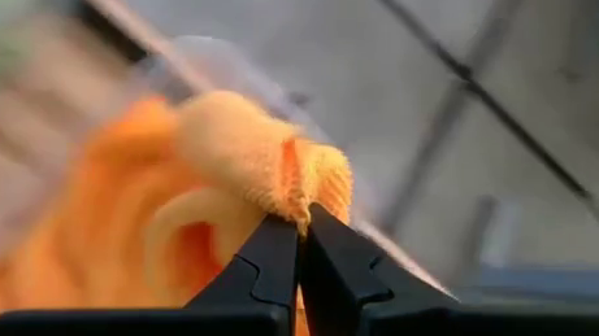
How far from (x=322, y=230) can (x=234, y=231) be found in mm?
27

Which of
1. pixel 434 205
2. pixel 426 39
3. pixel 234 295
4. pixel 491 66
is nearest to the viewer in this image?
pixel 234 295

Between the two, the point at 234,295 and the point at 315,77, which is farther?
the point at 315,77

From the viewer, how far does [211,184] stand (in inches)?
4.43

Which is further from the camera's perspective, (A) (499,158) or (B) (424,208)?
(A) (499,158)

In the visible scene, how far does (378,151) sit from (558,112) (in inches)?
45.36

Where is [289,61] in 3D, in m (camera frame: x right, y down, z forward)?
(-0.041, -0.393, 1.544)

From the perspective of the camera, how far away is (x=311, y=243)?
0.087 meters

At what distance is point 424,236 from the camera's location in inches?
66.08

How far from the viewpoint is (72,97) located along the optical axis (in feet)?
1.240

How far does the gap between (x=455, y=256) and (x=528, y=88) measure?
0.984 meters

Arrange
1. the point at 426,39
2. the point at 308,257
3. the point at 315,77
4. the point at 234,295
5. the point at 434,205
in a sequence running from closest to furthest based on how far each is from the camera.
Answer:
the point at 234,295 → the point at 308,257 → the point at 315,77 → the point at 434,205 → the point at 426,39

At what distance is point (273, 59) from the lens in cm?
151.5

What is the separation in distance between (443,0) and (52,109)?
6.560 feet

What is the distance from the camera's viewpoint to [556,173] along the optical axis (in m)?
2.112

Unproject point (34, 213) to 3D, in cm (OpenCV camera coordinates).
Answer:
(-23.0, 4.0, 34.7)

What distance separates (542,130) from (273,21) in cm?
143.5

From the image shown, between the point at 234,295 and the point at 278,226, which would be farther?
the point at 278,226

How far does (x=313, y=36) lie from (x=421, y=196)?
2.467 ft

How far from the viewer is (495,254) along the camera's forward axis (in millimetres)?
1745

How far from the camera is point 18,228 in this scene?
0.340 m

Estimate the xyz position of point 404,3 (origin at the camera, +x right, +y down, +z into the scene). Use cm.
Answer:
(46.1, -73.0, 187.6)

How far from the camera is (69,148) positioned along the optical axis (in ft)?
1.213
